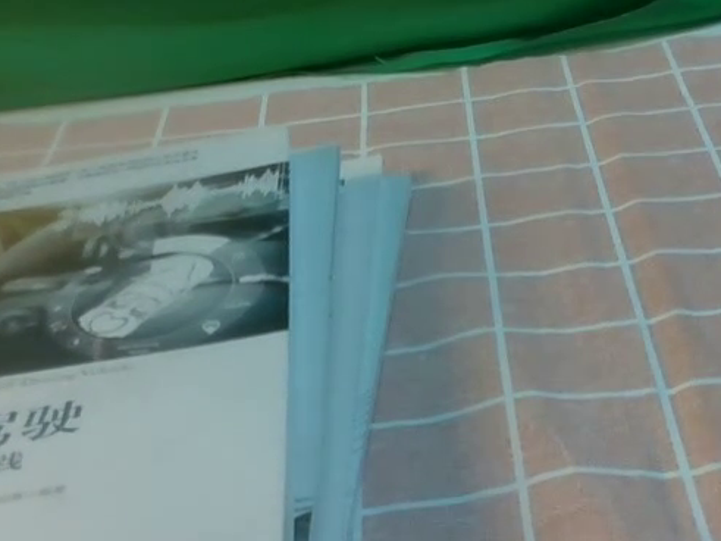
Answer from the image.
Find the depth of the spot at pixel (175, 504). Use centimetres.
approx. 30.9 cm
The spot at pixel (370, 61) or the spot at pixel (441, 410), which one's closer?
the spot at pixel (441, 410)
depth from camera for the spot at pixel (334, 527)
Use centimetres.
approx. 32.5 cm
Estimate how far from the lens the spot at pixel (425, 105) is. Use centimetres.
approx. 54.4 cm
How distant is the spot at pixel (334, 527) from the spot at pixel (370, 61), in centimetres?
approx. 30.4 cm
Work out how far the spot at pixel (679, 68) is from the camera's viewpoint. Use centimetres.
approx. 52.3 cm
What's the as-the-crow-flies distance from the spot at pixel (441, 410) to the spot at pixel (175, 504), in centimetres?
approx. 9.0 cm
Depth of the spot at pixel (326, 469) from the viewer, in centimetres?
approx. 34.0 cm
